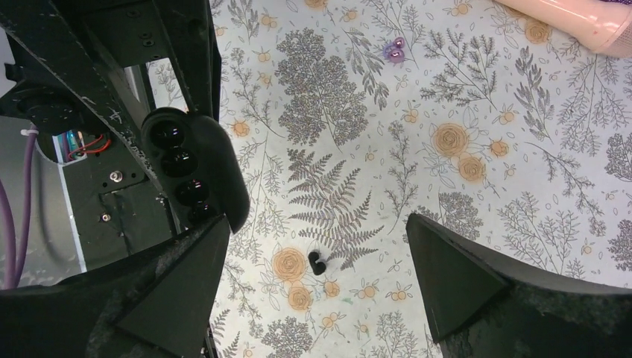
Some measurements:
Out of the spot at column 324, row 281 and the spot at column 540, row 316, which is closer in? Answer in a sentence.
The spot at column 540, row 316 is closer to the camera.
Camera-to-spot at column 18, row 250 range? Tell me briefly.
Roughly 41.3 centimetres from the viewpoint.
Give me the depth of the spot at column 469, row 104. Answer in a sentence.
That's 37.2 centimetres.
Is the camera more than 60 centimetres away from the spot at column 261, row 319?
nope
